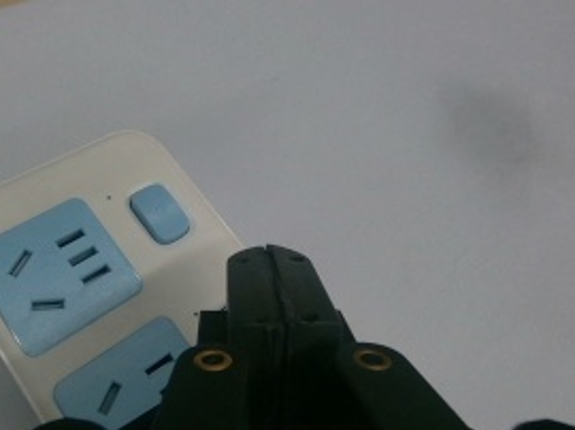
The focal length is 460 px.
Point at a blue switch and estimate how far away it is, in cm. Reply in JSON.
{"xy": [158, 213], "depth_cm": 13.2}
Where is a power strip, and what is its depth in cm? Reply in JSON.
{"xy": [90, 182], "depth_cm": 13.3}
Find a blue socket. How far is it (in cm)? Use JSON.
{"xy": [52, 273], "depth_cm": 12.0}
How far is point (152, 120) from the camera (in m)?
0.183
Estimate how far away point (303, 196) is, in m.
0.184
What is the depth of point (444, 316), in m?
0.176
